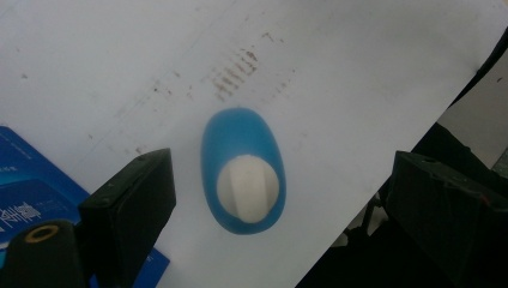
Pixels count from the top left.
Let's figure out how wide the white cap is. Approximately 3.3 cm.
